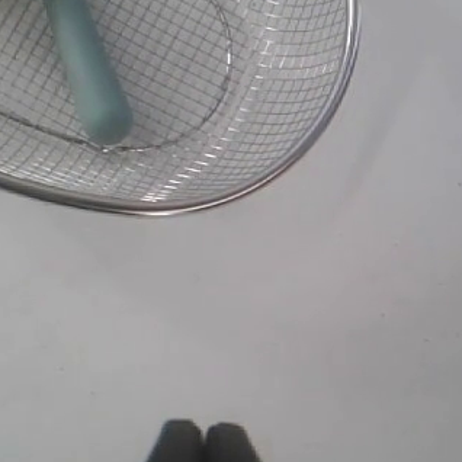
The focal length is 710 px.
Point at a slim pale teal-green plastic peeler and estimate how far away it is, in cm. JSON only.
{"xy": [103, 108], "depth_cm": 32.7}
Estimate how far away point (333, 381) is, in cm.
36.9
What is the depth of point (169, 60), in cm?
36.9
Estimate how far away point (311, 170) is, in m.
0.380
